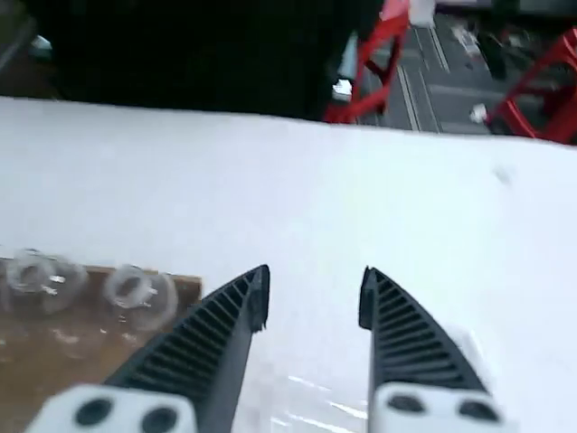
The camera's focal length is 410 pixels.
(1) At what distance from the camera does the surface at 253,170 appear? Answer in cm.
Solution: 42.9 centimetres
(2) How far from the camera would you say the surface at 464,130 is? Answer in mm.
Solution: 1593 millimetres
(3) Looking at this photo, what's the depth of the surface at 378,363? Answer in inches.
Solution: 3.5 inches
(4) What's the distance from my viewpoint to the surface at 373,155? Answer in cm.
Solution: 46.3 centimetres
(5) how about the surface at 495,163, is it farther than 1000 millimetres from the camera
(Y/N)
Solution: N
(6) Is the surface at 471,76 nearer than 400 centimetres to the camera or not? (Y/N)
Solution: Y
